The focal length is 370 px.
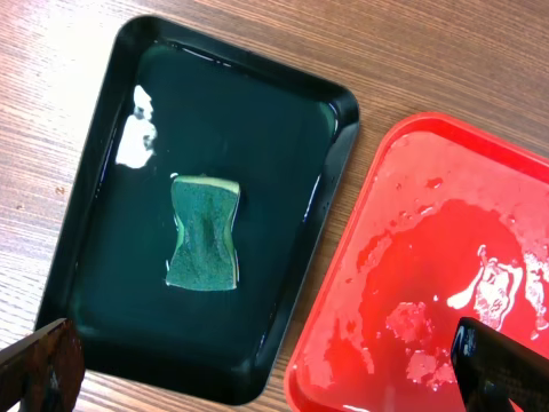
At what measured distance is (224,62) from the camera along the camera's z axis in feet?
0.976

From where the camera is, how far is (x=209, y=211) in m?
0.288

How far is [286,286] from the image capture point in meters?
0.328

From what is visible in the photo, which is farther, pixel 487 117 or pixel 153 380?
pixel 487 117

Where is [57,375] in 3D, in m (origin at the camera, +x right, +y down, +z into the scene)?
(-0.050, 0.039, 0.084)

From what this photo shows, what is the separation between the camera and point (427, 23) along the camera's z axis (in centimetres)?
32.0

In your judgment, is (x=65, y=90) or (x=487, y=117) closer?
(x=65, y=90)

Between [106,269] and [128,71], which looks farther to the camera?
[106,269]

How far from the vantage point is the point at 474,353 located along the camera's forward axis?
86 mm

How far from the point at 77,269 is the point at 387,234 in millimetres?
269

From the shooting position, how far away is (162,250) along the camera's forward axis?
1.030ft

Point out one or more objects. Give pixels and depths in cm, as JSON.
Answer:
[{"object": "black tray", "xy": [279, 149], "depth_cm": 31.5}, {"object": "red tray", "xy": [542, 229], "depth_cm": 35.2}, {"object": "green sponge", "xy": [204, 232], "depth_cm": 29.0}]

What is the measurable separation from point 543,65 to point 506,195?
0.395ft

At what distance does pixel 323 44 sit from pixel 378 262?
0.196m

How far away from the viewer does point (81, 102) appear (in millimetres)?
294

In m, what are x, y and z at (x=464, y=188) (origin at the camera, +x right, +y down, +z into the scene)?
(0.172, -0.016, 0.338)

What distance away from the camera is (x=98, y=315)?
314 millimetres

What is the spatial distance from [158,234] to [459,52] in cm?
30.5
